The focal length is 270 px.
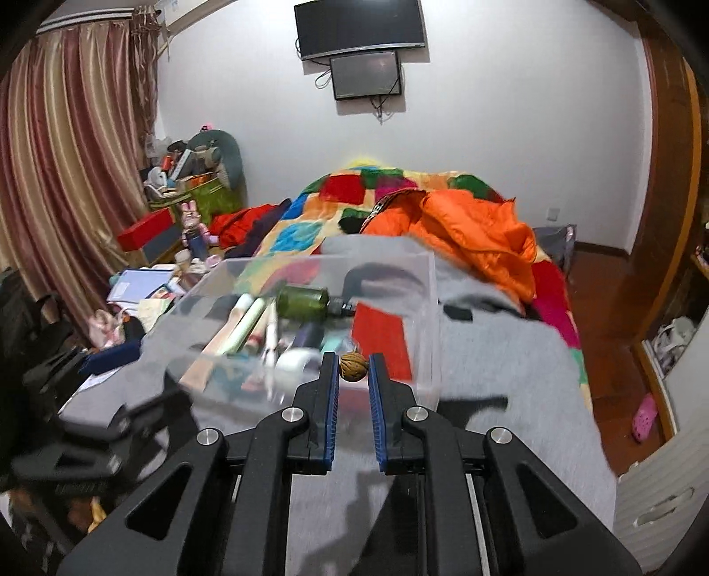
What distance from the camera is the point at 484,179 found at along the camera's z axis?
1493mm

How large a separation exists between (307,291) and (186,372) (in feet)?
0.497

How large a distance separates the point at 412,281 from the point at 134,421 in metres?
0.269

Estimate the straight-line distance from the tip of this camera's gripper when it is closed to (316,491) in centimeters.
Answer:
11.0

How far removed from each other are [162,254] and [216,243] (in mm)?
280

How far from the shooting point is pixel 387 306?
306 millimetres

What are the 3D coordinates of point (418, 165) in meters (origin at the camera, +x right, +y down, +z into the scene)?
(0.442, -0.811, 1.559)

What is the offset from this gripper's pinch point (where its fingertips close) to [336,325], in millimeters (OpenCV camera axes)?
(-15, -2, 171)

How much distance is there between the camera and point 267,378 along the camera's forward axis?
6.73 inches

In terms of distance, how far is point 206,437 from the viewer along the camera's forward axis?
2.43 inches

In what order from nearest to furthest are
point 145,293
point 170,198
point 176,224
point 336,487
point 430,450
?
point 430,450 → point 336,487 → point 145,293 → point 176,224 → point 170,198

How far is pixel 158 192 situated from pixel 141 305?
1319 mm

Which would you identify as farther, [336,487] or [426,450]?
[336,487]

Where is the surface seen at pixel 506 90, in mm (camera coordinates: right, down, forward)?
(934, -1212, 1080)

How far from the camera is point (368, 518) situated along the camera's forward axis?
0.447ft

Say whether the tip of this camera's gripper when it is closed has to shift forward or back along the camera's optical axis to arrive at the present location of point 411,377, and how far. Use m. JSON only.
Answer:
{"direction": "forward", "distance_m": 0.083}

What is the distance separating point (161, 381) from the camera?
9.94 inches

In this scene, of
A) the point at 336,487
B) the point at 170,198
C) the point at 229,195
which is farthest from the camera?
the point at 229,195

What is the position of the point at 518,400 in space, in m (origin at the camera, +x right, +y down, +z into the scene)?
(0.143, 0.089, 0.185)

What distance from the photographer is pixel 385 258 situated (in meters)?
0.276

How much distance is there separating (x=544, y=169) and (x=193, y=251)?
2094 mm

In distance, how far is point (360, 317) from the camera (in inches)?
10.55

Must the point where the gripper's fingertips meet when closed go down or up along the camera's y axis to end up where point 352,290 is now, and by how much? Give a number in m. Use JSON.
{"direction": "up", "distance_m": 0.041}

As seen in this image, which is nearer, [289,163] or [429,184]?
[429,184]

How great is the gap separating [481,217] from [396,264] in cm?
34.1

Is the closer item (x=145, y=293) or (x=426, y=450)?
(x=426, y=450)

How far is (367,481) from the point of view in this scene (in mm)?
161
